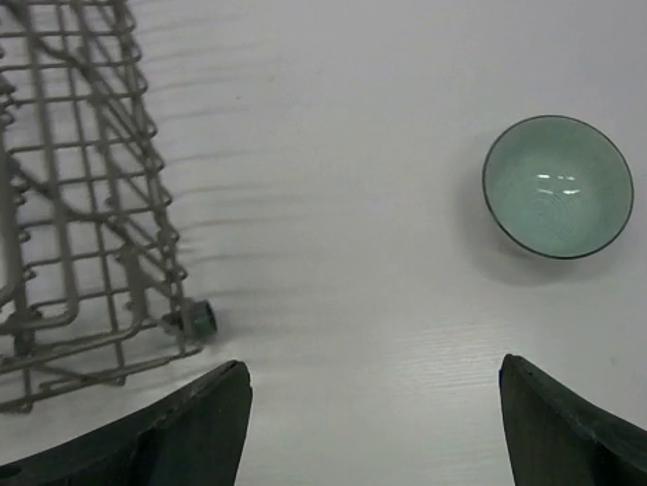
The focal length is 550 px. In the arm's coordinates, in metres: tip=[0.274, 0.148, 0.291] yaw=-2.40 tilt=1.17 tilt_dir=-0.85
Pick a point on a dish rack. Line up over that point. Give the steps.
Dish rack: at (20, 283)
Spot straight below the gripper: (375, 434)
Gap right in the image ≈ -0.112 m
Gap up in the image ≈ 0.031 m
Image right, in the arm's axes = (cos(yaw), sin(yaw)) = (cos(-2.40), sin(-2.40)) = (-0.737, -0.675)
Image up, in the arm's axes = (-sin(yaw), cos(yaw)) = (0.675, -0.737)
Move = gap right · image right + gap up · image up = -0.112 · (-0.737, -0.675) + 0.031 · (0.675, -0.737) = (0.103, 0.053) m
Goal = tip + move = (0.274, 0.148) + (0.103, 0.053) = (0.377, 0.201) m
Distance to move = √(0.103² + 0.053²) = 0.116 m
Already lined up (within 0.02 m)? 0.116 ≥ 0.02, so no
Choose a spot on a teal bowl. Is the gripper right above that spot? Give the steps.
Teal bowl: at (560, 193)
Spot straight below the gripper: (375, 434)
Gap right in the image ≈ 0.148 m
Gap up in the image ≈ 0.185 m
Image right, in the arm's axes = (cos(yaw), sin(yaw)) = (cos(-2.40), sin(-2.40)) = (-0.737, -0.675)
Image up, in the arm's axes = (-sin(yaw), cos(yaw)) = (0.675, -0.737)
Move = gap right · image right + gap up · image up = 0.148 · (-0.737, -0.675) + 0.185 · (0.675, -0.737) = (0.016, -0.236) m
Goal = tip + move = (0.274, 0.148) + (0.016, -0.236) = (0.290, -0.088) m
Distance to move = √(0.016² + (-0.236)²) = 0.237 m
Lined up (within 0.02 m)? 0.237 ≥ 0.02, so no
